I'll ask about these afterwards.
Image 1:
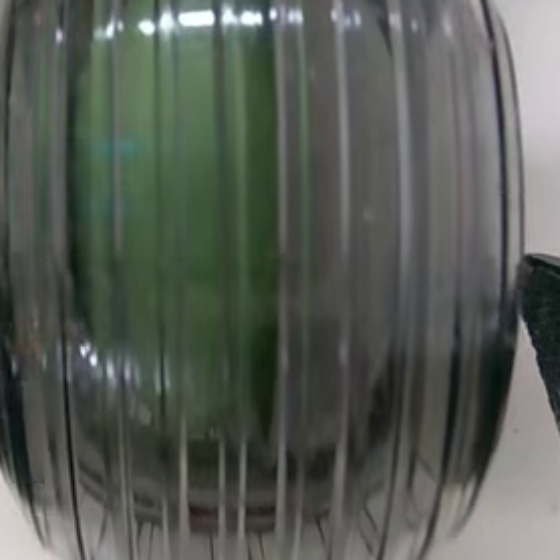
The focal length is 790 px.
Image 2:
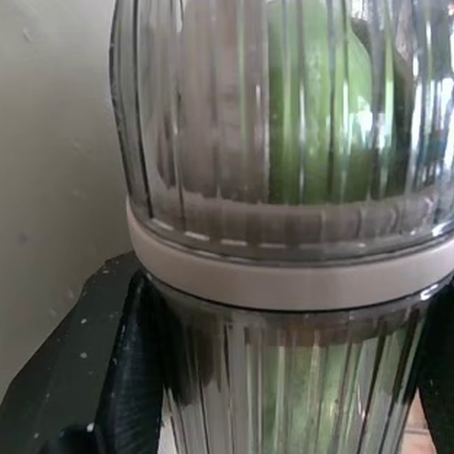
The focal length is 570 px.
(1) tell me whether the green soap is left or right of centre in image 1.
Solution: left
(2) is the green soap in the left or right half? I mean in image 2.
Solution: right
